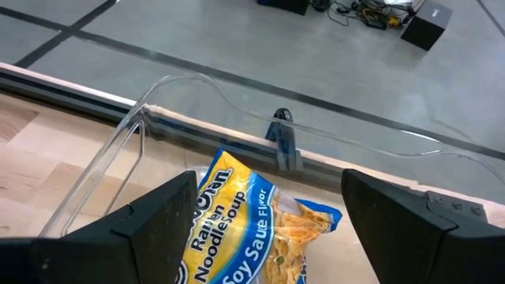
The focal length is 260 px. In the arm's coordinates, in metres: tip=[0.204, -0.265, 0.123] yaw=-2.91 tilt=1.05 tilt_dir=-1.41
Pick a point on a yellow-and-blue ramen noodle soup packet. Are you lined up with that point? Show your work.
Yellow-and-blue ramen noodle soup packet: at (236, 229)
Where the gripper would land, going straight down: (252, 243)
Gap right in the image ≈ -0.011 m
Gap up in the image ≈ 0.009 m
Image right, in the arm's axes = (cos(yaw), sin(yaw)) = (cos(-2.91), sin(-2.91)) = (-0.973, -0.230)
Image up, in the arm's axes = (-sin(yaw), cos(yaw)) = (0.230, -0.973)
Move = gap right × image right + gap up × image up = -0.011 × (-0.973, -0.230) + 0.009 × (0.230, -0.973) = (0.013, -0.006) m
New position = tip + move = (0.204, -0.265) + (0.013, -0.006) = (0.217, -0.271) m
Length of the move = √(0.013² + (-0.006)²) = 0.014 m
Lined up (within 0.02 m)? 0.014 < 0.02, so yes
